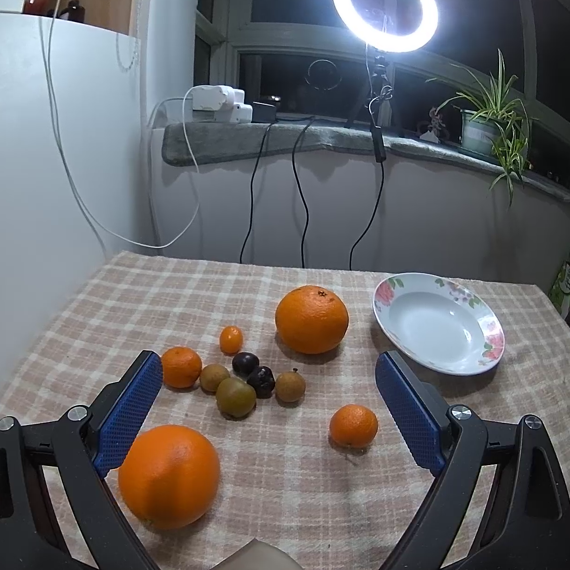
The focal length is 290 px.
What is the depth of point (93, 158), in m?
0.355
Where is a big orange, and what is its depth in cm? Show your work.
Location: (312, 318)
Opposite edges: (278, 305), (344, 334)
Span in pixels = sqrt((344 - 278)^2 + (334 - 305)^2) = 72 px
Physical span ≈ 7.0 cm
Depth = focal length * physical span / span in pixels = 290 * 7.0 / 72 = 28.2 cm
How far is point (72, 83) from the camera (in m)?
0.255
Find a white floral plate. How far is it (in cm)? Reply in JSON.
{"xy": [433, 318], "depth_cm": 32.1}
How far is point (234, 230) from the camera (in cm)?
59.9
